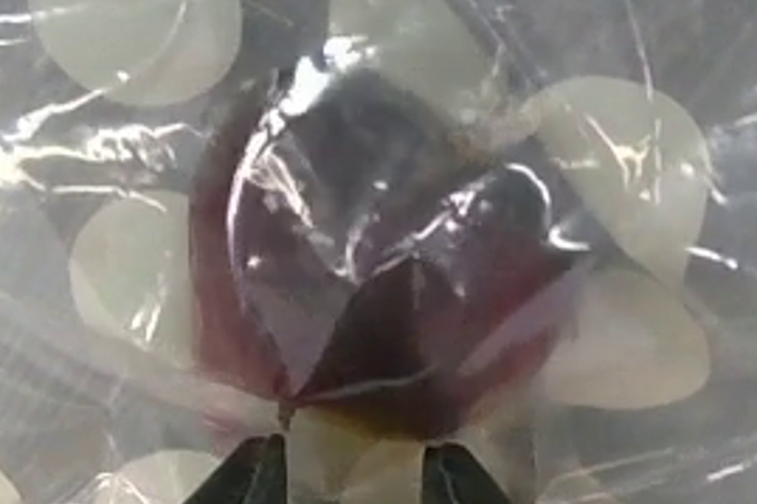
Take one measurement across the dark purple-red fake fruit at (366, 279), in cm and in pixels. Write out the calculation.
Real span ≈ 4.6 cm
Edges: (311, 407), (439, 116)
Span in pixels = √((439 − 311)² + (407 − 116)²) = 318 px
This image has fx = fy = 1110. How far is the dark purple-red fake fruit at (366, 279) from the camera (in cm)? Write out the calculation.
Depth = focal length × real span ÷ span in pixels = 1110 × 4.6 ÷ 318 = 16.1 cm
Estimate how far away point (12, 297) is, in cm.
17.2
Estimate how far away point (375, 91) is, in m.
0.158
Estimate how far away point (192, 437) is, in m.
0.182
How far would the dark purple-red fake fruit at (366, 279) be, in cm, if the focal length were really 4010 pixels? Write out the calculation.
Depth = focal length × real span ÷ span in pixels = 4010 × 4.6 ÷ 318 = 58.0 cm
